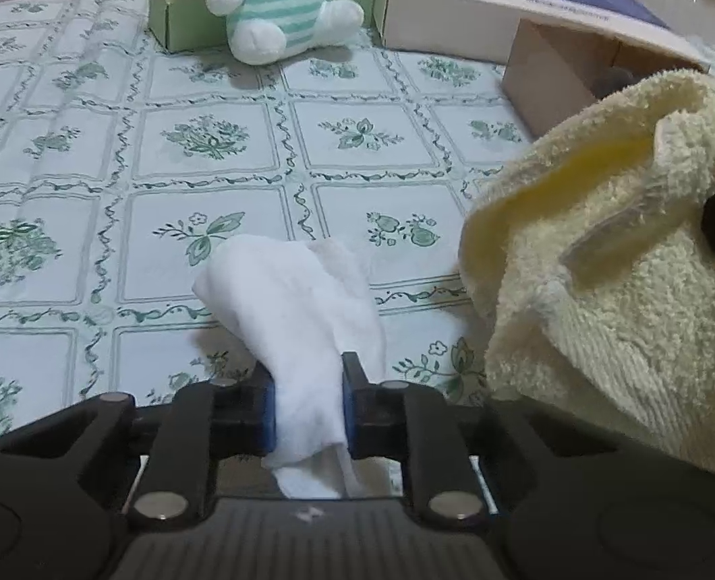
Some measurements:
- Depth to the floral bed sheet @ (7, 190), please.
[A] 8.7 cm [B] 22.8 cm [C] 14.1 cm
- [B]
- Could you figure out which of the green box @ (182, 11) and pixel (655, 239) is farther away?
[A] pixel (655, 239) [B] the green box @ (182, 11)
- [B]
- As seen in the photo, which lies farther from the camera: the white cloth @ (297, 304) or pixel (382, 410)?
[A] pixel (382, 410) [B] the white cloth @ (297, 304)
- [B]
- In this picture, how far from the camera is pixel (368, 124)?
[A] 67.0 cm [B] 31.7 cm
- [B]
- What's the camera's distance to pixel (473, 493)?
[A] 3.8 cm [B] 11.8 cm [C] 6.7 cm [D] 20.7 cm
- [C]
- Which one is deeper in the image, pixel (88, 58) or pixel (502, 440)?
[A] pixel (502, 440) [B] pixel (88, 58)
- [B]
- Judge whether pixel (490, 438) lies more than 4 cm away from the camera.
[A] Yes [B] No
- [A]
